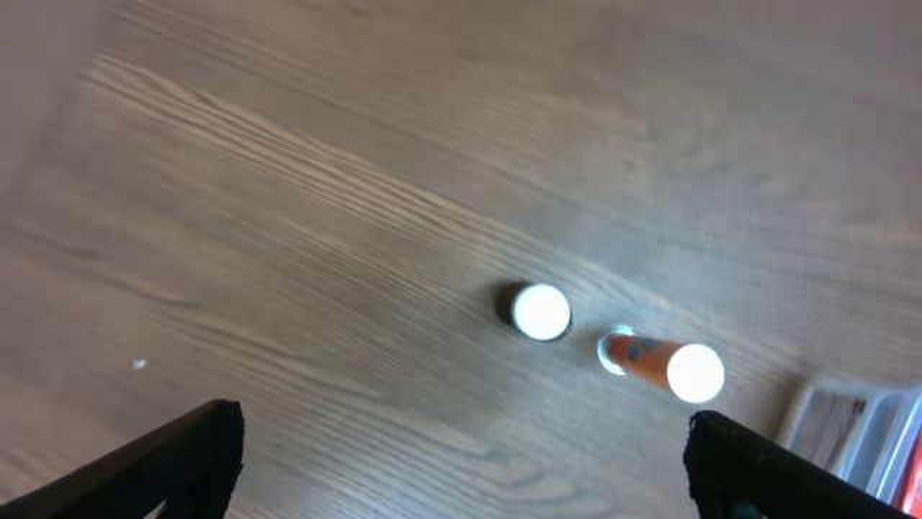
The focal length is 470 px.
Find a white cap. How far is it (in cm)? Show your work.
Pixel: (696, 366)
Opposite edges: (695, 345), (695, 402)
Span in the image = 402 - 345 = 57 px
Physical span ~ 2.8 cm
Distance = focal length * physical span / span in the image = 470 * 2.8 / 57 = 23.1 cm
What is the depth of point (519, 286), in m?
0.369
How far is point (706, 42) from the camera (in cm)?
38.1
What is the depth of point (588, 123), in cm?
37.9
